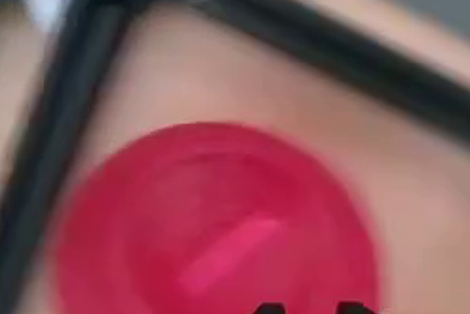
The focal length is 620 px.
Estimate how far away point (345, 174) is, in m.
0.26
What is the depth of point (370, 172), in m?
0.26
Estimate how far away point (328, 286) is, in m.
0.27
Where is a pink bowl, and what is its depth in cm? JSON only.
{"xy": [200, 252], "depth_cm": 26.5}
